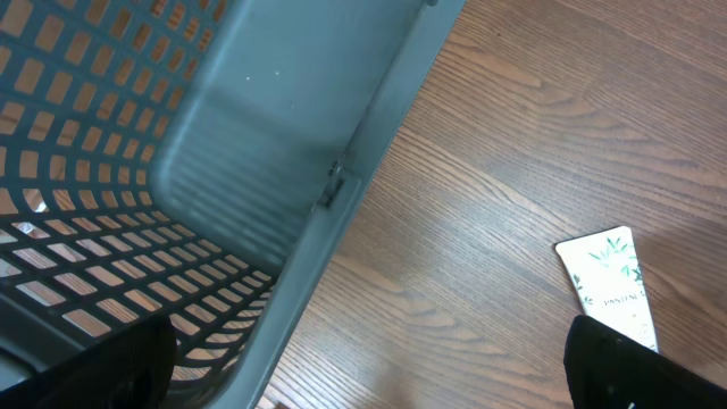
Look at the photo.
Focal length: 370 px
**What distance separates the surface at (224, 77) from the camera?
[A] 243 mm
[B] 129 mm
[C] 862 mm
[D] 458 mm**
[D] 458 mm

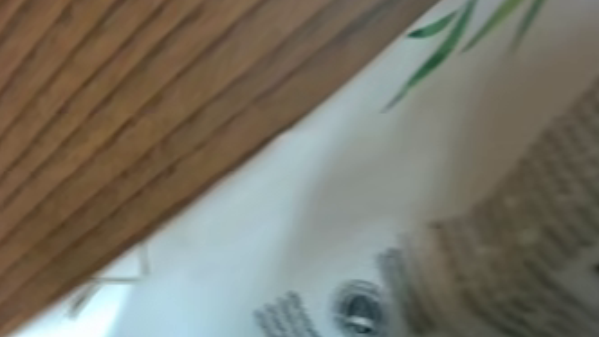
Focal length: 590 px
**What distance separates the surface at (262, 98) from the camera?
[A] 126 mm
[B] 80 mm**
[A] 126 mm

